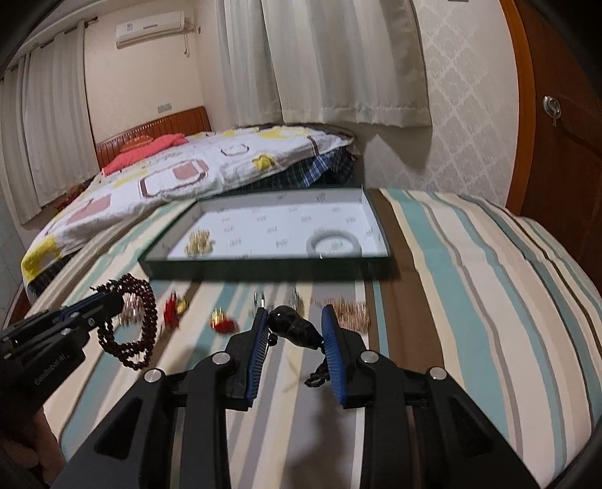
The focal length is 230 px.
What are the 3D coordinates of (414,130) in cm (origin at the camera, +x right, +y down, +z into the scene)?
(46.8, -49.2, 69.8)

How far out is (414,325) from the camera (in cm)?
18.9

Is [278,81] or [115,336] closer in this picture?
[115,336]

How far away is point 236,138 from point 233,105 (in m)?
0.65

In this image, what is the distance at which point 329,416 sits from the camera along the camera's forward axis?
0.451 ft

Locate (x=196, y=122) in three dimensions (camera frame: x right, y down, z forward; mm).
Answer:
(-1155, -1607, 2220)

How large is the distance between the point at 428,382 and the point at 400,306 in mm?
161

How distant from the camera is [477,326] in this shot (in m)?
0.17

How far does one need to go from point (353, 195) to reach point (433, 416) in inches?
15.43

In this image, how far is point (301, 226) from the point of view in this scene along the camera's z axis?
360 millimetres

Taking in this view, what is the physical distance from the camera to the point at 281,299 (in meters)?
0.24

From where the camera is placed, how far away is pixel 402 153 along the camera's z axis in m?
0.80

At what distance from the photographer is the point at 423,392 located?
6.1 cm

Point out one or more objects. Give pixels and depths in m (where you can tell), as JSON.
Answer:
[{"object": "beads", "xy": [139, 331]}, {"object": "black carved pendant", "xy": [295, 325], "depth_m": 0.117}, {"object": "gold chain", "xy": [349, 310]}]

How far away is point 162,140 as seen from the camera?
1.77m

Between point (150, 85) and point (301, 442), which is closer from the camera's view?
point (301, 442)

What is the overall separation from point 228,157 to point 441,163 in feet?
2.69

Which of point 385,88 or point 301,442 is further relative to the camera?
point 385,88
